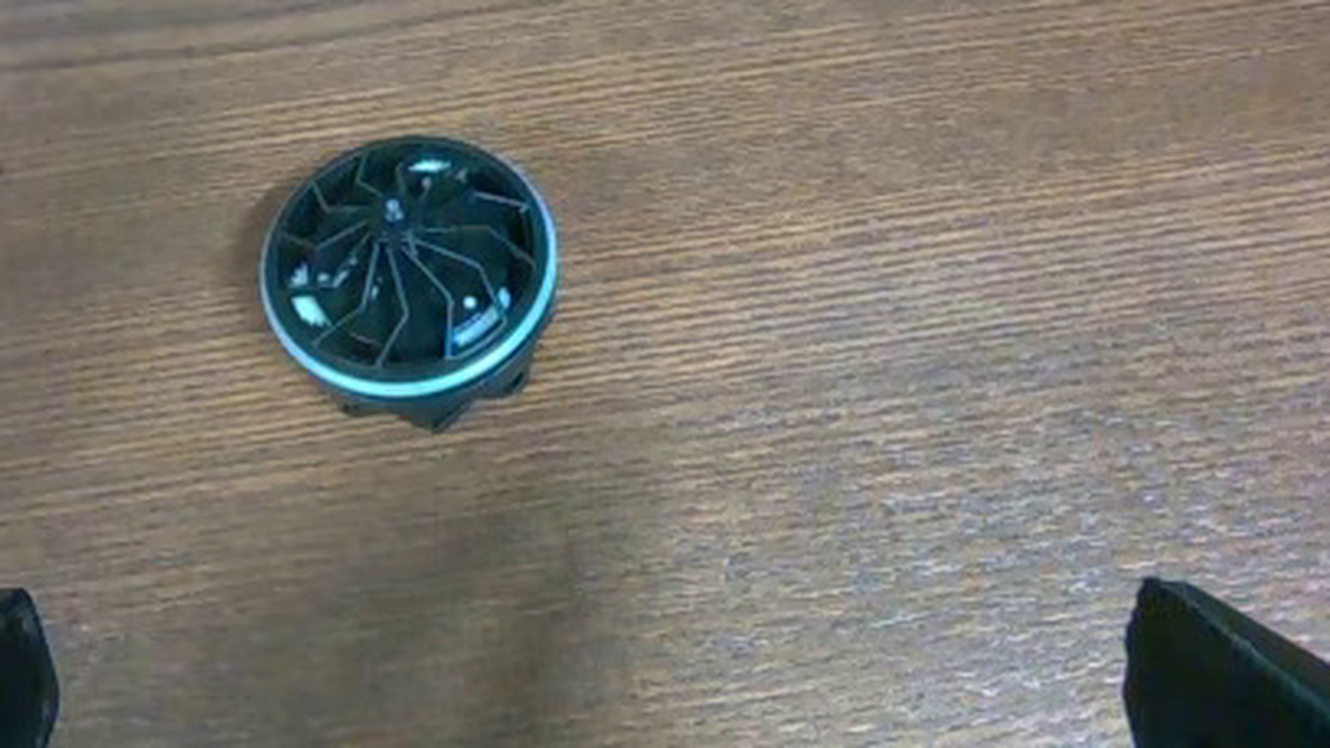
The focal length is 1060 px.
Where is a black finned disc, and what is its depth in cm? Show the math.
Location: (413, 233)
Endpoints: (266, 246), (551, 303)
Apparent size = √((551 − 266)² + (303 − 246)²) = 291 px
Actual size ≈ 5.2 cm
Depth = focal length × actual size ÷ apparent size = 1060 × 5.2 ÷ 291 = 18.9 cm
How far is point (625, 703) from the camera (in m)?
0.171
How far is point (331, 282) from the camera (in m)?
0.186
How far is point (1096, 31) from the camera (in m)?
0.240
